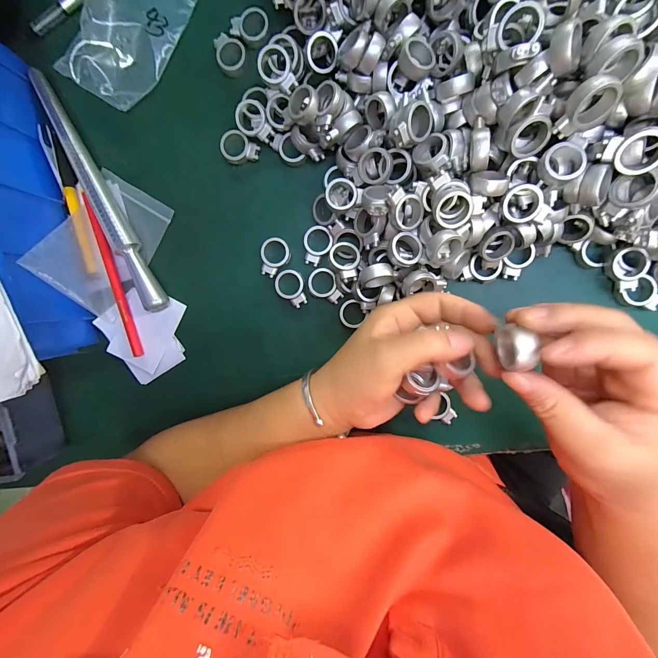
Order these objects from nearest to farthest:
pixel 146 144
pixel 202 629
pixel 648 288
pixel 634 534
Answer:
pixel 202 629 < pixel 634 534 < pixel 648 288 < pixel 146 144

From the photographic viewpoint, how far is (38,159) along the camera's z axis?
28.7 cm

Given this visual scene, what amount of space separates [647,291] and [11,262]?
0.50 metres

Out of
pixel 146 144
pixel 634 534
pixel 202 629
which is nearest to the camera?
pixel 202 629

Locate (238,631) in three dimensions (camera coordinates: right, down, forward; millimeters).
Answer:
(-34, 113, 119)

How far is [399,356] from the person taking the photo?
18.6 centimetres

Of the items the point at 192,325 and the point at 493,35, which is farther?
the point at 192,325

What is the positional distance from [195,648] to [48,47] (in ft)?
1.48

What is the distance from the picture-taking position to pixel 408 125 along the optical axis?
22.3 centimetres

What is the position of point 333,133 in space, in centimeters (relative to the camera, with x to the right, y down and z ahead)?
(0.4, -15.0, 24.6)

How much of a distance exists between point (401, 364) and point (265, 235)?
17.7 centimetres

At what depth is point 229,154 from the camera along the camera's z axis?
0.28m

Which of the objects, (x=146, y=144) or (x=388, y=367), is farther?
(x=146, y=144)

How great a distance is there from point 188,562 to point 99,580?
0.04 metres

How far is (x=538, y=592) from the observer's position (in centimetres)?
16.7

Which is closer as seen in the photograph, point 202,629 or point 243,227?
point 202,629

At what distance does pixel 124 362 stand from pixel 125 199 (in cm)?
15.6

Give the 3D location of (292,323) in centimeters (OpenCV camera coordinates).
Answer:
(-3.3, -0.5, 28.8)

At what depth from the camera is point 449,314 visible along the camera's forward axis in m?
0.22

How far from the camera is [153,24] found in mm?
271

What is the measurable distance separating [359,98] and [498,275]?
0.595 feet

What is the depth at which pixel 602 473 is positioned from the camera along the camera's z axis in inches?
6.56

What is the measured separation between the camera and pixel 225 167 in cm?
29.0
